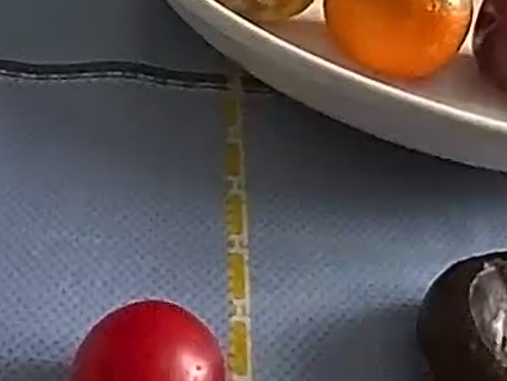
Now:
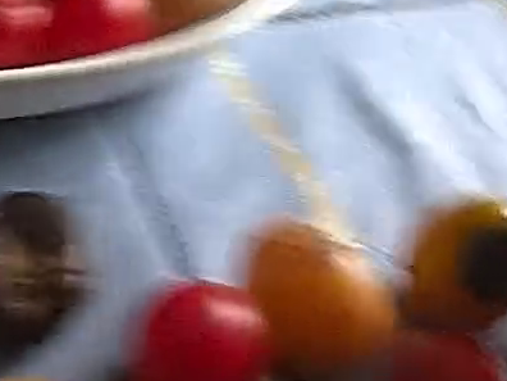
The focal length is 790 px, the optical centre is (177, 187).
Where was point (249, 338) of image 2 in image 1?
out of view
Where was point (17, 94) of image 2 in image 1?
out of view
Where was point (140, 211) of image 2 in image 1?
out of view
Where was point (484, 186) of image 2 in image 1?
out of view
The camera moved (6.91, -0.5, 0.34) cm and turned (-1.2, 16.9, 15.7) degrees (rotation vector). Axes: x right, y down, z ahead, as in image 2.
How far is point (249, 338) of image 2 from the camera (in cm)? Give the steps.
Match in image 1: out of view, so can't triangulate
Depth by eye: about 14.9 cm
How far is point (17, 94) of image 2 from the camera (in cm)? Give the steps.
Match in image 1: out of view, so can't triangulate
Depth by eye: about 21.1 cm
